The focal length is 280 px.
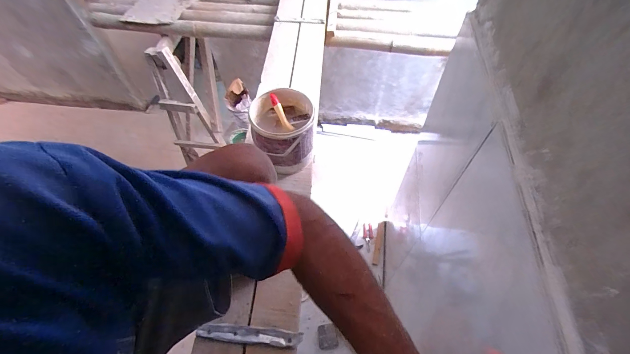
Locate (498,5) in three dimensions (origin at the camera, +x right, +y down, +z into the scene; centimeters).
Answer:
(37.5, -35.0, 57.1)

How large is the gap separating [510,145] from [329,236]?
35.0cm

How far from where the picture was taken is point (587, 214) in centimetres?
29.4

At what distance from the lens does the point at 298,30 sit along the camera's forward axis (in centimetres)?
135.5

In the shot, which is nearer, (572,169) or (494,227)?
(572,169)

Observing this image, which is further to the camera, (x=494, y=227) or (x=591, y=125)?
(x=494, y=227)

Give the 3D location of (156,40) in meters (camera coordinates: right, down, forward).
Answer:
(-1.025, -0.884, 1.810)

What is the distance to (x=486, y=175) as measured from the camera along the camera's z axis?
1384 mm

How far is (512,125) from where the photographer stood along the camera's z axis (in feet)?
1.483

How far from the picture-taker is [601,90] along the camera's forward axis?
0.293m

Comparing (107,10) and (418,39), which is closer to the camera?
(418,39)

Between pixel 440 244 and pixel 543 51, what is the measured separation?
4.172ft

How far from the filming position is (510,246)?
4.318 feet

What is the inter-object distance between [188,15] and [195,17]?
0.120ft

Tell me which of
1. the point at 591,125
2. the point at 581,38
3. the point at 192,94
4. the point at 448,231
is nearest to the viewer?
the point at 591,125

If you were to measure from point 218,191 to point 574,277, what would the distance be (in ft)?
1.250

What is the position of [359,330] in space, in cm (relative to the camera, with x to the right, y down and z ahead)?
(4.1, 14.3, 26.2)

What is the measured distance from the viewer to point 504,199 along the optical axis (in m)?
1.347

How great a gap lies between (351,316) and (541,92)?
40.2 centimetres

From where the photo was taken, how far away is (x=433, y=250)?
4.927ft

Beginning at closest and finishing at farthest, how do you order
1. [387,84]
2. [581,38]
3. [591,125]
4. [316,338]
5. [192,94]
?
[591,125] < [581,38] < [316,338] < [192,94] < [387,84]

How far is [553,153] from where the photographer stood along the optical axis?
0.356m

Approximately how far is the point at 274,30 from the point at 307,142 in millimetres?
868
